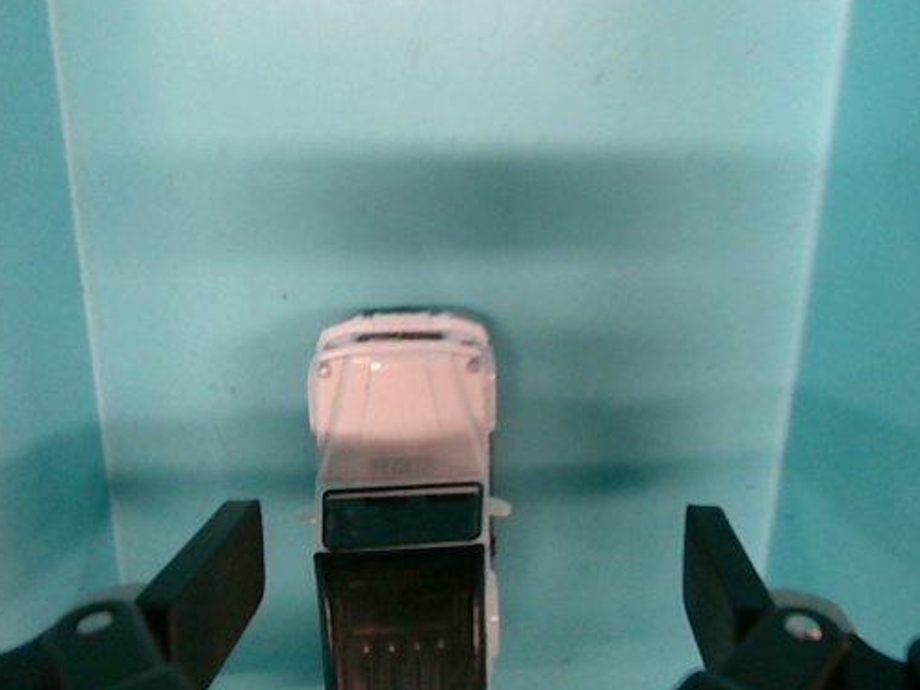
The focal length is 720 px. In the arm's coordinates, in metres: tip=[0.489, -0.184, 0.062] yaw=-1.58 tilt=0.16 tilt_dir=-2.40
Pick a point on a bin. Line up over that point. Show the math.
Bin: at (896, 186)
Where the gripper would land: (473, 460)
Offset right in the picture: about 0.112 m
Offset up in the picture: about 0.071 m
Picture right, in the arm's axes = (cos(yaw), sin(yaw)) = (cos(-1.58), sin(-1.58)) = (-0.009, -1.000)
Picture up, in the arm's axes = (-sin(yaw), cos(yaw)) = (1.000, -0.009)
Move = offset right * picture right + offset up * picture up = 0.112 * (-0.009, -1.000) + 0.071 * (1.000, -0.009) = (0.070, -0.113) m
Goal = tip + move = (0.489, -0.184) + (0.070, -0.113) = (0.559, -0.297) m
Length of the move = sqrt(0.070^2 + (-0.113)^2) = 0.133 m
Lined up to begin with (within 0.02 m)? 0.133 >= 0.02, so no
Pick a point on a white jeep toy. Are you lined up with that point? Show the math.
White jeep toy: at (401, 453)
Where the gripper would land: (473, 460)
Offset right in the picture: about -0.018 m
Offset up in the picture: about 0.004 m
Picture right, in the arm's axes = (cos(yaw), sin(yaw)) = (cos(-1.58), sin(-1.58)) = (-0.009, -1.000)
Picture up, in the arm's axes = (-sin(yaw), cos(yaw)) = (1.000, -0.009)
Move = offset right * picture right + offset up * picture up = -0.018 * (-0.009, -1.000) + 0.004 * (1.000, -0.009) = (0.004, 0.018) m
Goal = tip + move = (0.489, -0.184) + (0.004, 0.018) = (0.493, -0.166) m
Length of the move = sqrt(0.004^2 + 0.018^2) = 0.018 m
Lined up (within 0.02 m)? 0.018 < 0.02, so yes
